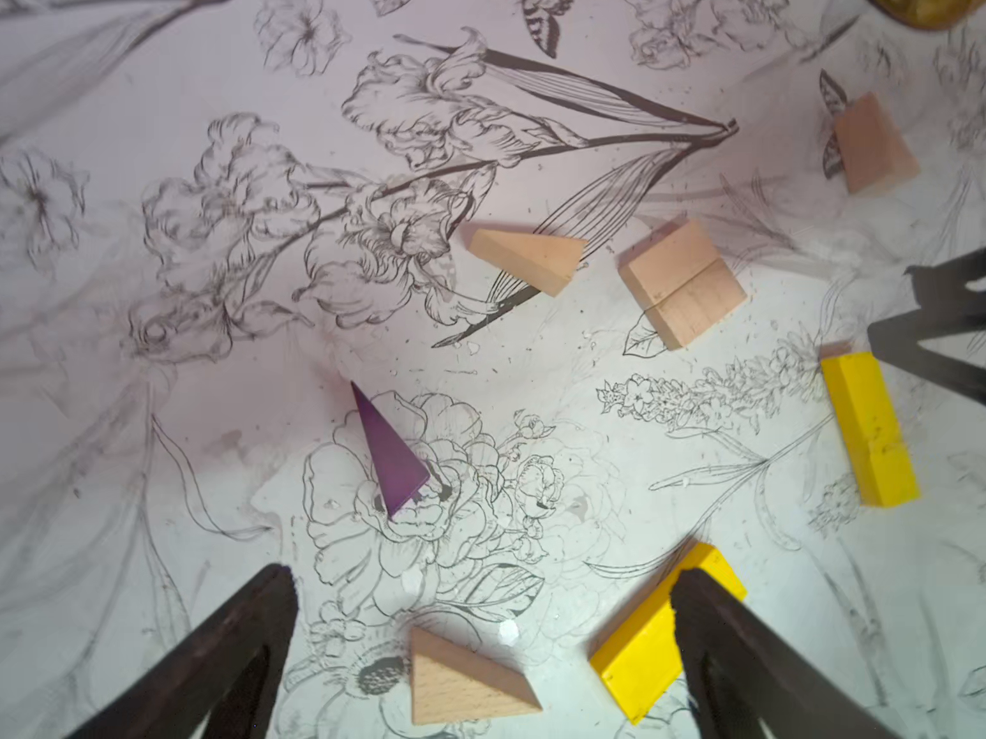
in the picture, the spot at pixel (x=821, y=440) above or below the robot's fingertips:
Above.
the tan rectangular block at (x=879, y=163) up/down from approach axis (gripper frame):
Up by 6.1 cm.
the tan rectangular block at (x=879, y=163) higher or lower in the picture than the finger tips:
Higher.
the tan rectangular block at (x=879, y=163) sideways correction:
Right by 28.0 cm.
